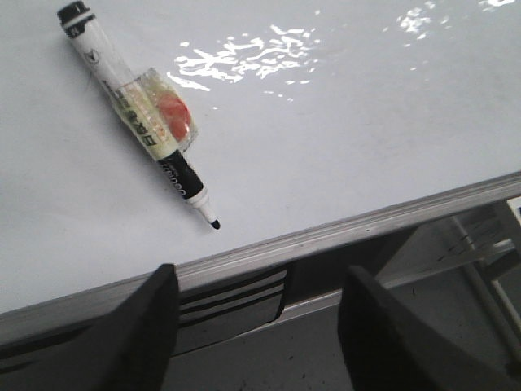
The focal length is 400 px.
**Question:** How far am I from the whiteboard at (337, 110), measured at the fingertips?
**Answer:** Approx. 16.2 cm.

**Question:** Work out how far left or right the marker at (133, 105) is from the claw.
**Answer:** Left 5.9 cm.

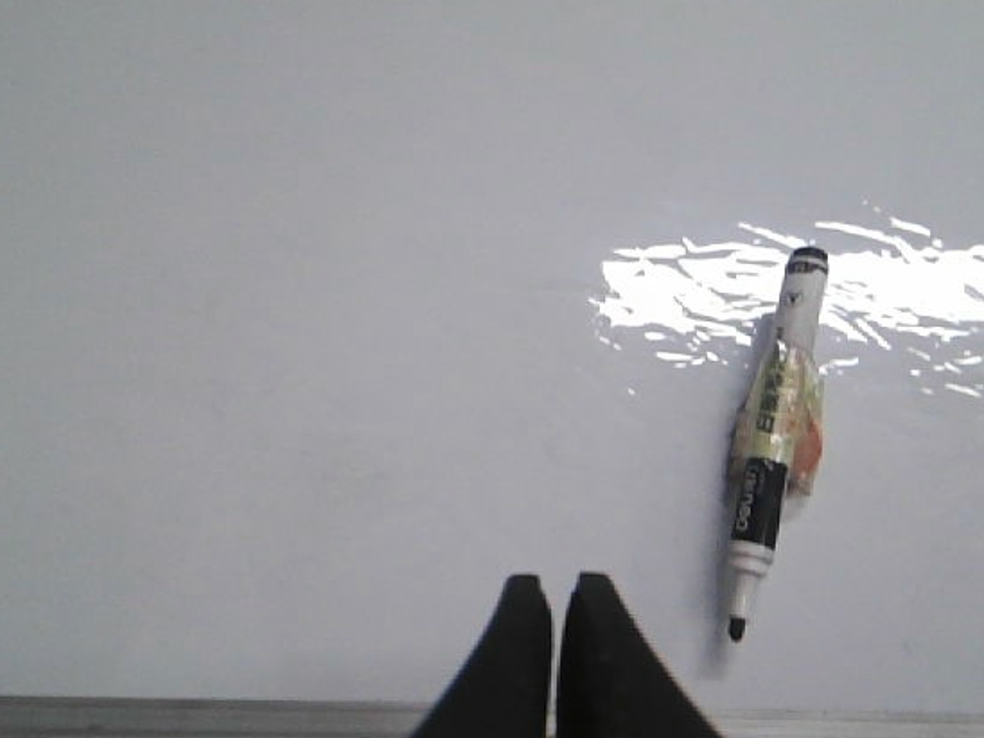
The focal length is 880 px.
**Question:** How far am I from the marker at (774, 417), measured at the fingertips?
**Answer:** Approx. 19.1 cm.

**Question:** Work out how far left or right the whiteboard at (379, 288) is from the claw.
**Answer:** Left 6.3 cm.

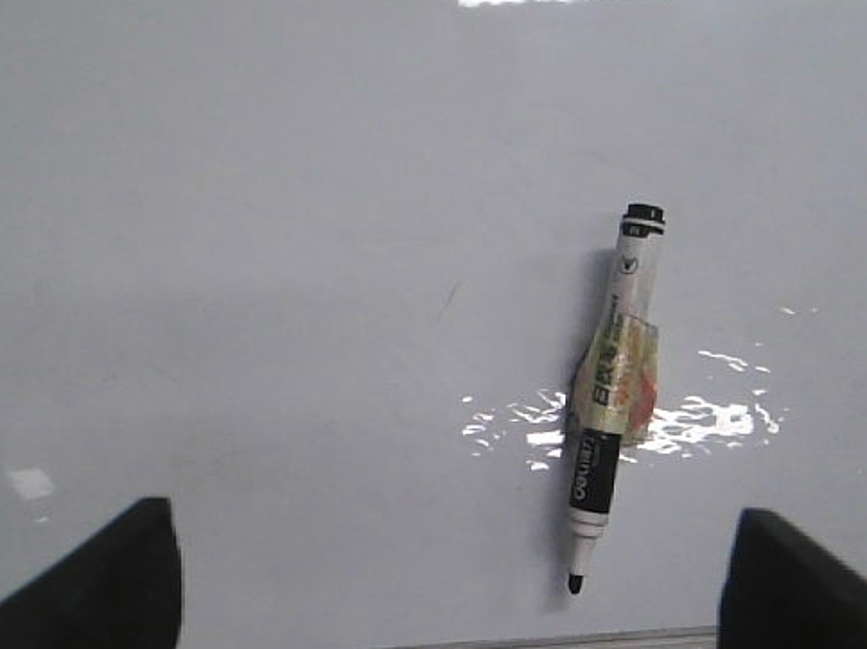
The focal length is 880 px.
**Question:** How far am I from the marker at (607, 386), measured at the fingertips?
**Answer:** Approx. 19.3 cm.

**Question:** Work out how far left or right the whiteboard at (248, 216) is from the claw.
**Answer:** Left 7.2 cm.

